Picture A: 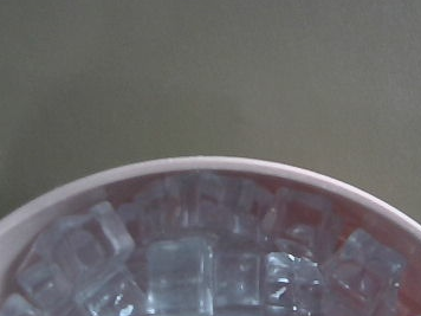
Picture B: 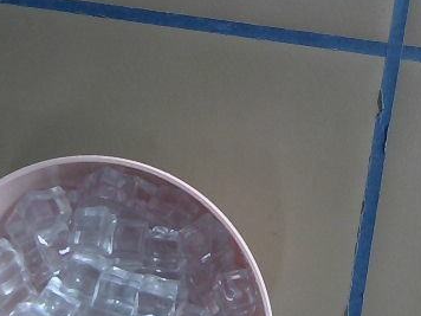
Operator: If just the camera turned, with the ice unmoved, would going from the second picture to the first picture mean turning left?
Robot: yes
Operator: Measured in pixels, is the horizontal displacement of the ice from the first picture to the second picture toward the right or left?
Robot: left
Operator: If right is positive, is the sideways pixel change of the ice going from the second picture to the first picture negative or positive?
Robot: positive
